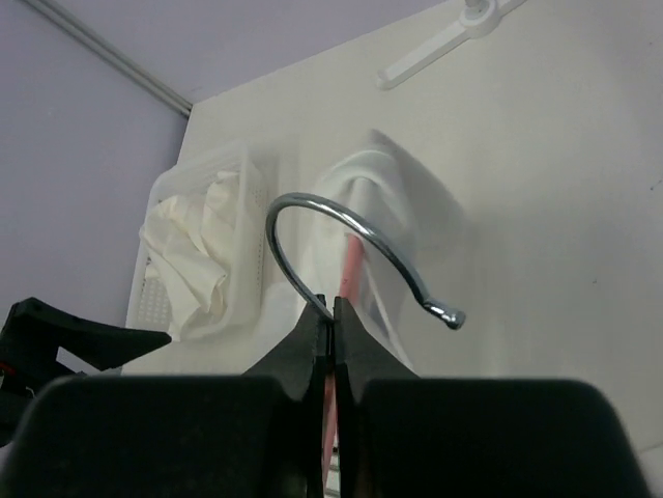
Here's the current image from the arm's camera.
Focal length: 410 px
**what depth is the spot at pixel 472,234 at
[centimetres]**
About 53.8 centimetres

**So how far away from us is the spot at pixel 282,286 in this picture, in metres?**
About 0.685 metres

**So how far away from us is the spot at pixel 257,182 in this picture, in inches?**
About 29.0 inches

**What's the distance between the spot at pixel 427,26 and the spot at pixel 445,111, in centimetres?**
About 19.3 centimetres

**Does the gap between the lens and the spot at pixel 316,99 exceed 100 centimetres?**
No

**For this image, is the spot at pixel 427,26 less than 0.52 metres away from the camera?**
No

